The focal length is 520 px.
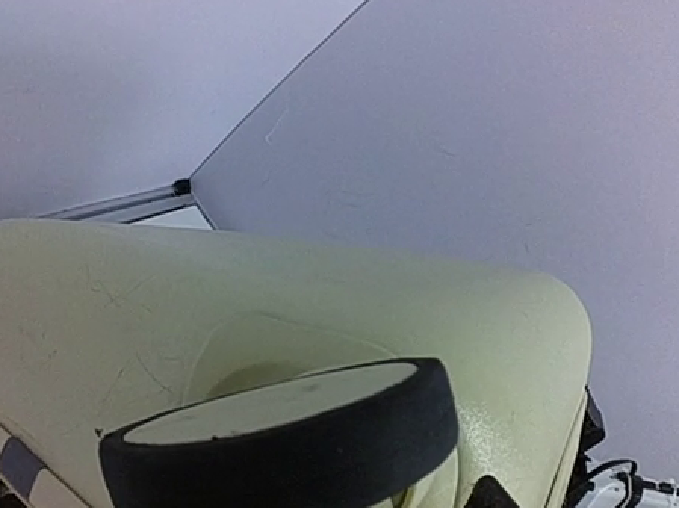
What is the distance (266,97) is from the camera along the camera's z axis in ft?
2.60

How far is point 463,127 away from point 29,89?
54.4cm

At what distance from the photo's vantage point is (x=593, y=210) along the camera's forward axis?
2.131 feet

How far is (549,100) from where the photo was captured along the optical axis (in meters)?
0.64

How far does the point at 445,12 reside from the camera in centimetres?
65.9

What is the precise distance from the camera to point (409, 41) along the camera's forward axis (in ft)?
2.26

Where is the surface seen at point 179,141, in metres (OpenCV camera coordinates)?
(-0.238, -0.166, 0.731)

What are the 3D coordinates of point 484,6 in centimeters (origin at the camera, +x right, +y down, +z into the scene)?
(20.0, -33.9, 63.7)

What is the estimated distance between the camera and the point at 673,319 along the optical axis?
635 millimetres

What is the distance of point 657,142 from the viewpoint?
591 mm

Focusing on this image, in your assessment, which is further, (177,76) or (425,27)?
(425,27)

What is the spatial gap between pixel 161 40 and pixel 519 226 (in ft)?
1.71

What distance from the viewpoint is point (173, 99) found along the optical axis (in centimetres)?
61.2

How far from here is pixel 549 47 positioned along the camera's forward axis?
2.027 feet

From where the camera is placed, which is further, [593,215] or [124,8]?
[593,215]

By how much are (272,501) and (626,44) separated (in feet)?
2.33

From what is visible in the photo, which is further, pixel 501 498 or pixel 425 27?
pixel 425 27

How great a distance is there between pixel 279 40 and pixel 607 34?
444 millimetres

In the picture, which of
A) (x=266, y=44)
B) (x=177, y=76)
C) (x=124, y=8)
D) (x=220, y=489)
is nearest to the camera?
(x=220, y=489)

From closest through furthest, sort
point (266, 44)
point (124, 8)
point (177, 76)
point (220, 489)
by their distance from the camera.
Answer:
point (220, 489)
point (124, 8)
point (177, 76)
point (266, 44)

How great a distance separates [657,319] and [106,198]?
829 mm

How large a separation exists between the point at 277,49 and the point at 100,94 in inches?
10.69

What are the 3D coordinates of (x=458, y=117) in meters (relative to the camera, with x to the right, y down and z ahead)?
(0.166, -0.190, 0.691)
